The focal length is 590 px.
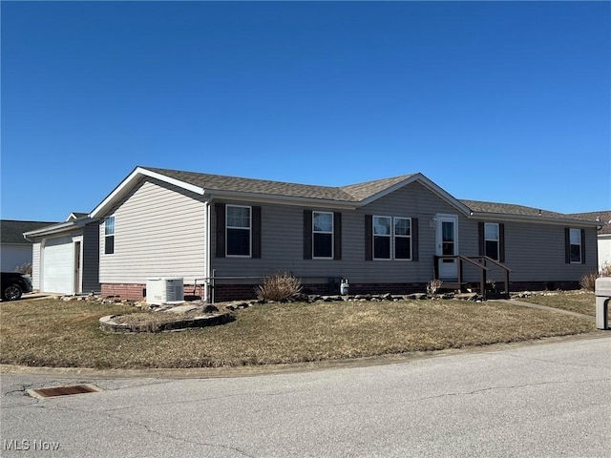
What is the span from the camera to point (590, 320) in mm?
16469

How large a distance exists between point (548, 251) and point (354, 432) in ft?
74.2

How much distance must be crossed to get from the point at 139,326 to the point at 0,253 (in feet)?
115

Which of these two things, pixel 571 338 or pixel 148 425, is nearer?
pixel 148 425

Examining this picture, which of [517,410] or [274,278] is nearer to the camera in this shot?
[517,410]

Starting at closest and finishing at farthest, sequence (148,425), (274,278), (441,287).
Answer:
(148,425)
(274,278)
(441,287)

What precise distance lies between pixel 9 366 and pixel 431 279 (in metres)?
15.4

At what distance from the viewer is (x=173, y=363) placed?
10156 millimetres

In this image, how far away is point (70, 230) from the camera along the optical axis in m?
25.8

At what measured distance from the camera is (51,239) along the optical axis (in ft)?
94.4

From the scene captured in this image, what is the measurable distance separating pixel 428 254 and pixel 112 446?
17.7 metres

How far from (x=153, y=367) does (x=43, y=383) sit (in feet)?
5.77

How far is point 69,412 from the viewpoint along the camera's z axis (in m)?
6.95

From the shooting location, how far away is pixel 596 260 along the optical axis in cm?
2808

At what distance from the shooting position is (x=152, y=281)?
1712cm

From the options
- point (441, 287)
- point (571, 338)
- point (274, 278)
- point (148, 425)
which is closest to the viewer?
point (148, 425)

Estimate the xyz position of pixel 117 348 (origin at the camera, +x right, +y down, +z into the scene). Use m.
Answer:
(-3.59, 2.29, 11.23)

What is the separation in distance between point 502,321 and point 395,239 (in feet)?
21.6

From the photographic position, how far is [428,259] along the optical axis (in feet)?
72.1

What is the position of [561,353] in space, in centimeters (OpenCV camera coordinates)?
(495, 240, 1133)

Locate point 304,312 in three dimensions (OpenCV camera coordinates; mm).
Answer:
(-37, 2147, 15086)

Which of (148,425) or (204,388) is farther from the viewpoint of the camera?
(204,388)

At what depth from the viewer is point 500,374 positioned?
9.16m
